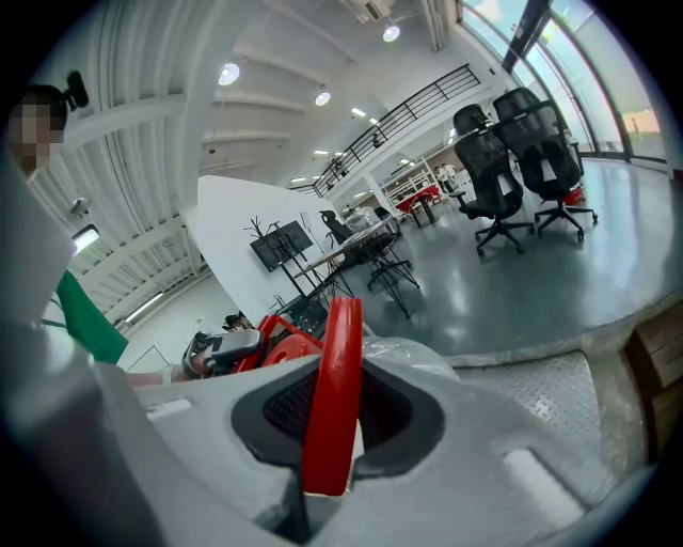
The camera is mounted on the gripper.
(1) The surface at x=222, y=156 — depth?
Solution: The estimated depth of the surface at x=222, y=156 from the camera is 410.0 cm.
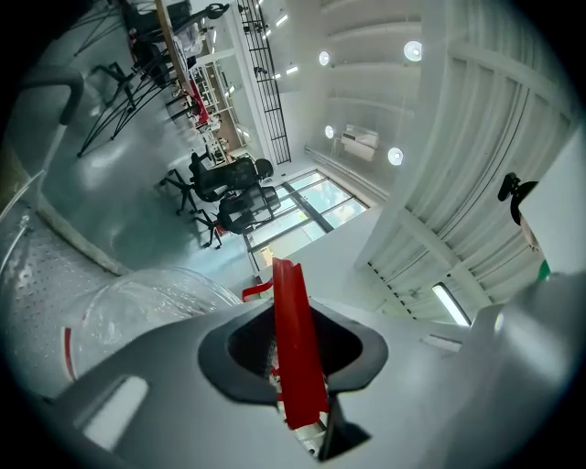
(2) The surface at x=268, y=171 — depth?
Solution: The estimated depth of the surface at x=268, y=171 from the camera is 151.4 cm.
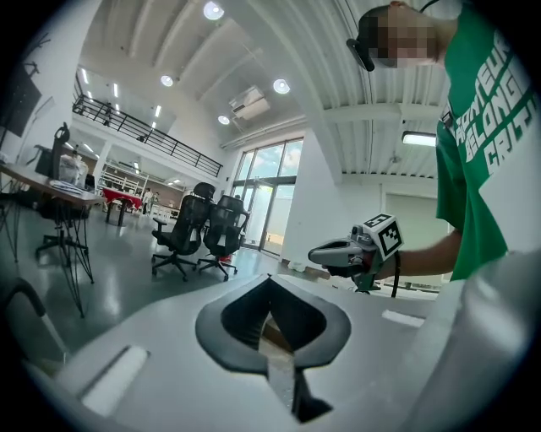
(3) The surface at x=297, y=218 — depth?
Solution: The estimated depth of the surface at x=297, y=218 from the camera is 337.0 cm.
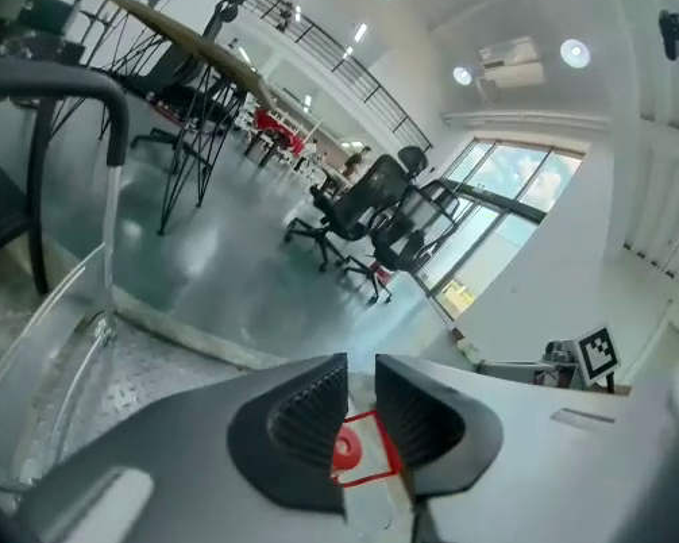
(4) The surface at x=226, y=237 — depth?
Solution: The estimated depth of the surface at x=226, y=237 from the camera is 110.2 cm.
